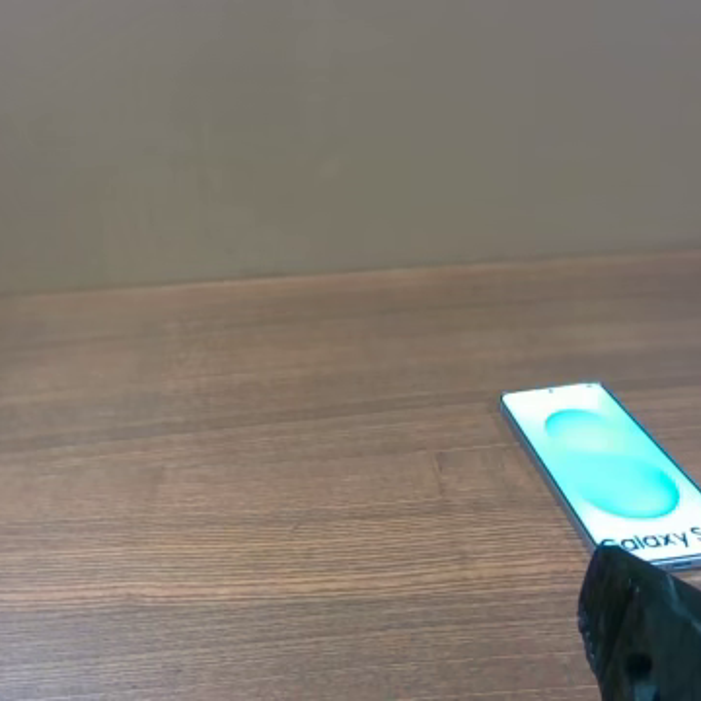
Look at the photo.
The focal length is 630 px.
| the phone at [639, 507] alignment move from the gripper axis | 179 mm right, 138 mm down. |
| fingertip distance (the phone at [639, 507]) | 290 mm. |
